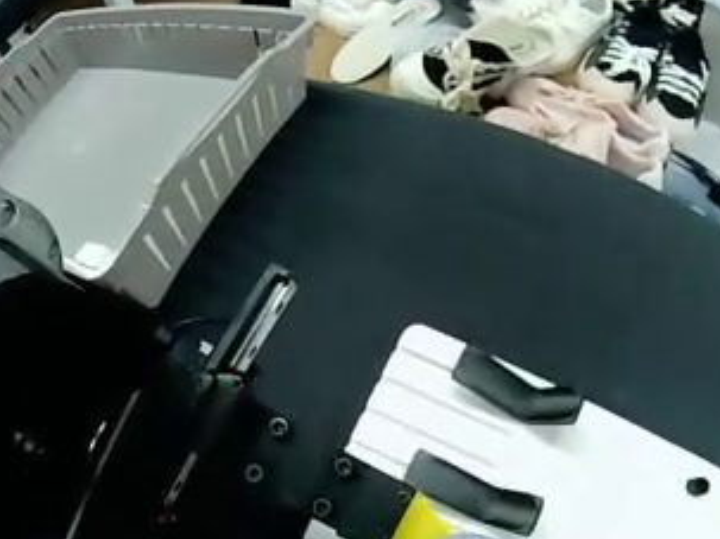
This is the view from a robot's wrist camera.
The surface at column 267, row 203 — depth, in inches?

14.1

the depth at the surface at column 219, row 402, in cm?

12.4

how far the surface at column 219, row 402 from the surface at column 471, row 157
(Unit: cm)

29.3

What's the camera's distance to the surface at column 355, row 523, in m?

0.113

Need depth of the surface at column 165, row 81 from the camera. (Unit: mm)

448

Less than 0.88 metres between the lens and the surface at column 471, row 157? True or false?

True

